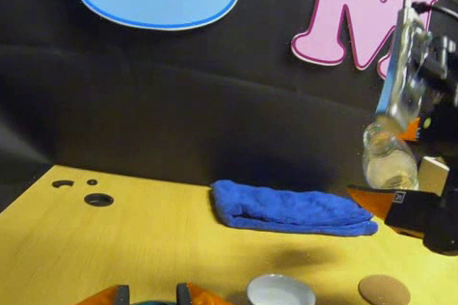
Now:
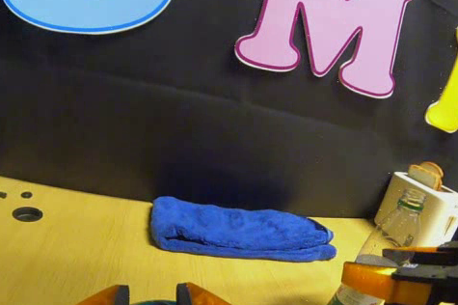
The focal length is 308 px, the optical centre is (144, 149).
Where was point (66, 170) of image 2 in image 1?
[133, 157]
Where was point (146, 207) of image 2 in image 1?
[205, 191]
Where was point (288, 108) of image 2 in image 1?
[336, 98]
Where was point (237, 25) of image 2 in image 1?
[293, 24]
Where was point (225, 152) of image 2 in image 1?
[280, 138]
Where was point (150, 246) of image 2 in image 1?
[219, 224]
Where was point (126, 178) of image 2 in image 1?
[185, 164]
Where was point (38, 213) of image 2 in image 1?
[108, 199]
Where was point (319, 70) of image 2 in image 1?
[361, 64]
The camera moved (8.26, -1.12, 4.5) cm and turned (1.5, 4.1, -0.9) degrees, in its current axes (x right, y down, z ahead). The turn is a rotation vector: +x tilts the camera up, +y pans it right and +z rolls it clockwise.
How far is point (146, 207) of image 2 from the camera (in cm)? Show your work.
Same point in image 1: (205, 191)
Lens distortion: too large to triangulate
Depth by eye: about 60.9 cm
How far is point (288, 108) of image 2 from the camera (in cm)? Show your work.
Same point in image 1: (336, 98)
Lens distortion: too large to triangulate
Depth by eye: about 49.1 cm
